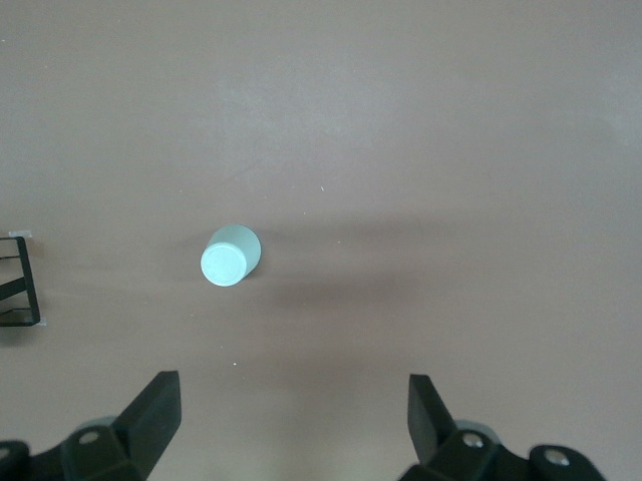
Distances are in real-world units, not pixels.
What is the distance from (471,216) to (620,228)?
0.225 m

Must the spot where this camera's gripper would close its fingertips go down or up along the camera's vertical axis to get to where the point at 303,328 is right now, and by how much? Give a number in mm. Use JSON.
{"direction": "down", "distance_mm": 70}

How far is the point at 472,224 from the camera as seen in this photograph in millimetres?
560

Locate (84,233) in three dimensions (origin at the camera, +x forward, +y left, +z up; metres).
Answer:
(0.546, 0.339, 0.011)

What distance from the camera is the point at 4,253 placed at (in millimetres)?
546

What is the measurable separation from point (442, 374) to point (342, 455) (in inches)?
8.32

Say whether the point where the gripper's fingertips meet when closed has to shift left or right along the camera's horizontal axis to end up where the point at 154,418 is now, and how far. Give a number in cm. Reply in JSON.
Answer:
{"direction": "left", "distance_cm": 4.5}

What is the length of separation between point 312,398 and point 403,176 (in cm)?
36.6

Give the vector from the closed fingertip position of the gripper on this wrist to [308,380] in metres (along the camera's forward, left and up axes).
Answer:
(0.437, 0.013, -0.155)

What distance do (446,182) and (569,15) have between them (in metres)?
0.267

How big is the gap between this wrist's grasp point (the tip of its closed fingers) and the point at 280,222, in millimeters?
401

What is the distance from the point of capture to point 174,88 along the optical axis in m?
0.513

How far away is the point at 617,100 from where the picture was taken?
0.532 metres

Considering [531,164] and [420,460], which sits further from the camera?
[531,164]

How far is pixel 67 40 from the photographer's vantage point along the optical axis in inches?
19.58

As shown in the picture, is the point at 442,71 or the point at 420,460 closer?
the point at 420,460

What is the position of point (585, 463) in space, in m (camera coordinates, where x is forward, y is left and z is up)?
(0.096, -0.065, -0.055)

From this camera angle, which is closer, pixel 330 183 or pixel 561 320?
pixel 330 183

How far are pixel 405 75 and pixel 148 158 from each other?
0.366 m

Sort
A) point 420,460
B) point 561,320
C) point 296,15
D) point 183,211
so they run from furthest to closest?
point 561,320, point 183,211, point 296,15, point 420,460

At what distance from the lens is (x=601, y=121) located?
53.7cm

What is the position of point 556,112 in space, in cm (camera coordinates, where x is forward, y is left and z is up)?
(53.3, -32.2, 17.9)

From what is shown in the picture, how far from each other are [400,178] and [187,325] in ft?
1.243

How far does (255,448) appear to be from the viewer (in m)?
0.621

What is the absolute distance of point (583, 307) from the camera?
59.0 centimetres

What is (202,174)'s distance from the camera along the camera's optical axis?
0.536 metres

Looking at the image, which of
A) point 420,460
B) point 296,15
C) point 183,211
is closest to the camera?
point 420,460
